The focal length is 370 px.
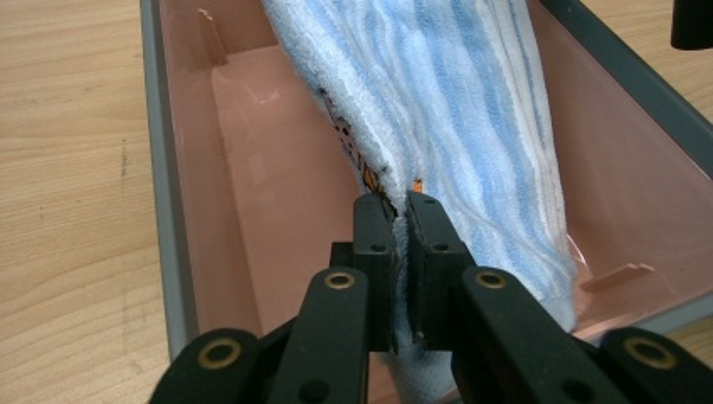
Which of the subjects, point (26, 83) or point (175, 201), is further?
point (26, 83)

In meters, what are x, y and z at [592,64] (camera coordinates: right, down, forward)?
(0.110, -0.064, 0.169)

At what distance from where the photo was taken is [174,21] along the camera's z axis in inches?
7.21

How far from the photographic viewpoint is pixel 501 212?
0.488ft

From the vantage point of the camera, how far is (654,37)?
12.01 inches

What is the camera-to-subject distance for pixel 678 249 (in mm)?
149

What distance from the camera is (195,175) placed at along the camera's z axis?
13.9 cm

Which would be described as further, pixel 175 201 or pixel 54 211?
pixel 54 211

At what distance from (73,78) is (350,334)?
30.1 cm

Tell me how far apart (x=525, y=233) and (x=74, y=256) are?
22.2 cm

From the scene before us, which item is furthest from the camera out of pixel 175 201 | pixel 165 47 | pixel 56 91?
pixel 56 91

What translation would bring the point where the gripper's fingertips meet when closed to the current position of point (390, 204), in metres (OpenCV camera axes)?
(0.000, -0.007, -0.012)

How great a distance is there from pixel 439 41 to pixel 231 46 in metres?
0.167

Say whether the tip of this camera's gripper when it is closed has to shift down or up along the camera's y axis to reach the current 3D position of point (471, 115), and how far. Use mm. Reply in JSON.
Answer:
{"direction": "up", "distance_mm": 45}

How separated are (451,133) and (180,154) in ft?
0.346

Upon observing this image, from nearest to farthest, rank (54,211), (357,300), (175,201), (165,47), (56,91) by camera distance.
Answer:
(357,300), (175,201), (165,47), (54,211), (56,91)

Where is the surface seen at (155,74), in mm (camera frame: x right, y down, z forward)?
(-75, -47, 135)

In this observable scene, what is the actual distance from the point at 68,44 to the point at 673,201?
0.387m

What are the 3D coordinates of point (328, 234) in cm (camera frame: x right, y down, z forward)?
(-1.5, 1.8, 20.1)

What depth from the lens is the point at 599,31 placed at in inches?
6.48

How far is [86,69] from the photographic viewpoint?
0.852 feet

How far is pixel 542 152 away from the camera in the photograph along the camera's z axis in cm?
15.7

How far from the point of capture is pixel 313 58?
0.375ft

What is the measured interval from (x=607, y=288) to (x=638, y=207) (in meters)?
0.044

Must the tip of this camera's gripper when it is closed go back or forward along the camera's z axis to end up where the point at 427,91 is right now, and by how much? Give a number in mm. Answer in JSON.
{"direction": "forward", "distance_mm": 43}

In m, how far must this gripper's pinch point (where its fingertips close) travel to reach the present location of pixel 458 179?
0.047

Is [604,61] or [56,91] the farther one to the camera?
[56,91]
